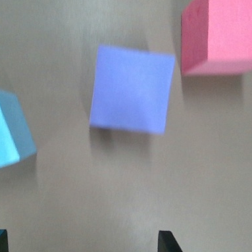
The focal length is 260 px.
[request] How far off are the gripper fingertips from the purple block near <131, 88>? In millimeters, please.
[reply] Around 119 mm
